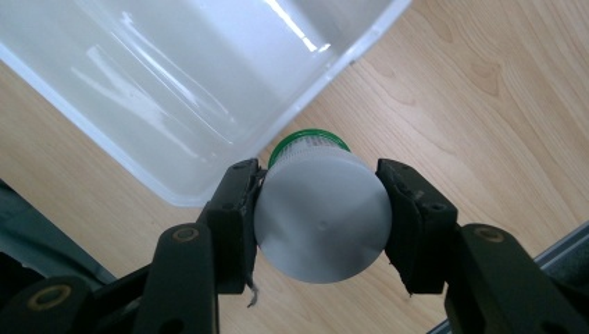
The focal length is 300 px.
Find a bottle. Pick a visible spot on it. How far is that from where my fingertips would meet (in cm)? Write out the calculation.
Where the fingertips would meet: at (317, 184), depth ≈ 11.2 cm
Bottle: at (320, 209), depth ≈ 8.5 cm
Forward = object depth - fingertip depth = 8.5 - 11.2 = -2.7 cm
Right of the fingertips ≈ -0.1 cm
Down from the fingertips ≈ 0.5 cm
Total distance = sqrt(forward^2 + right^2 + down^2) = sqrt((-2.7)^2 + (-0.1)^2 + 0.5^2) = 2.7 cm
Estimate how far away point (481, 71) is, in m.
0.272
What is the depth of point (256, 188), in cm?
9.2
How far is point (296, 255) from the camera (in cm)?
8.7
